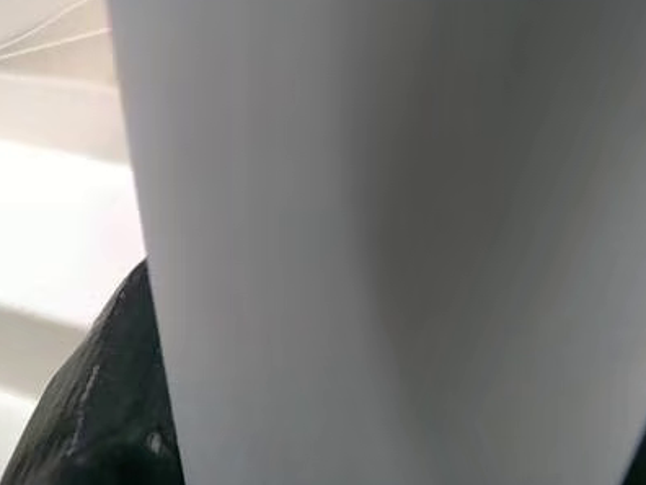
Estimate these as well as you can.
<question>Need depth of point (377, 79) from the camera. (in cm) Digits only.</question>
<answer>4.8</answer>
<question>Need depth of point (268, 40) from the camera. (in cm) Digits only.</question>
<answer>4.7</answer>
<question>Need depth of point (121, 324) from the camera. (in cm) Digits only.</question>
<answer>6.5</answer>
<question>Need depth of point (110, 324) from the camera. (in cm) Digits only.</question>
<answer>6.6</answer>
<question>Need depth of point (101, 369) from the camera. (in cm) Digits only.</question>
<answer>6.2</answer>
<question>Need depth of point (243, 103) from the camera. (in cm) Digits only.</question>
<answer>5.0</answer>
